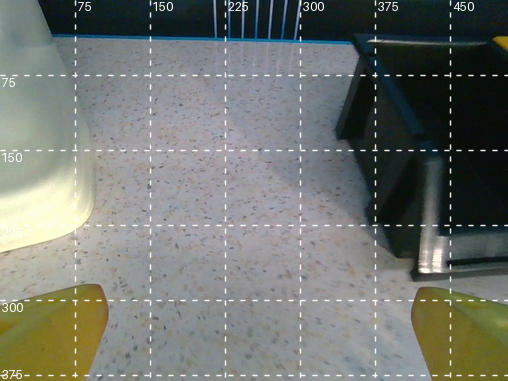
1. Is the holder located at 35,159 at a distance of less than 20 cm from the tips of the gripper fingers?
yes
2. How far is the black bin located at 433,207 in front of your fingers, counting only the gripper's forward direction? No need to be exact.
7 cm.
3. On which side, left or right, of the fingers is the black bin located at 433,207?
Hmm, right.
